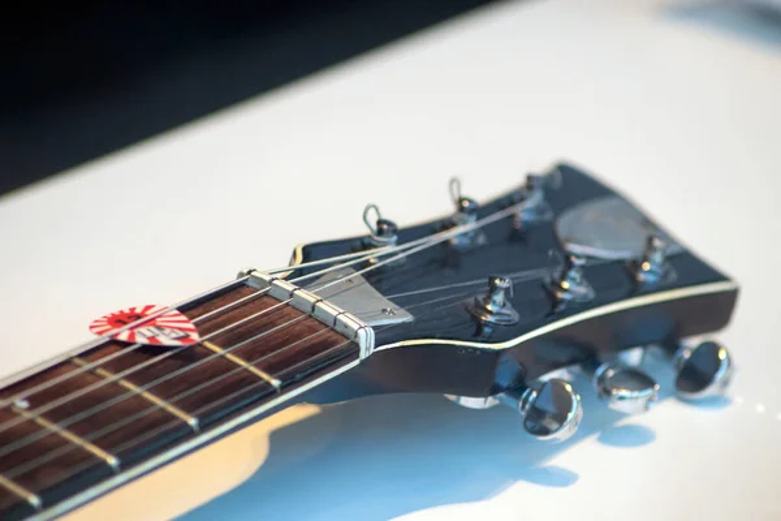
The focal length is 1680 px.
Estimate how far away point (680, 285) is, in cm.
52.0
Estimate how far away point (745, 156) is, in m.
0.67
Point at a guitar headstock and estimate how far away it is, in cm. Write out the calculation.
Pixel: (526, 301)
Edge pixels: (288, 274), (729, 309)
Span in pixels = √((729 - 288)² + (309 - 274)²) = 442 px
Physical span ≈ 13.3 cm
Distance from the camera = focal length · physical span / span in pixels = 1680 · 13.3 / 442 = 50.6 cm
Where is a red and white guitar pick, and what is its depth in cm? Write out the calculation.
Pixel: (149, 328)
Edge pixels: (91, 323), (197, 330)
Span in pixels = √((197 - 91)² + (330 - 323)²) = 106 px
Physical span ≈ 2.8 cm
Distance from the camera = focal length · physical span / span in pixels = 1680 · 2.8 / 106 = 44.4 cm
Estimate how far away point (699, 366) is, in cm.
52.1
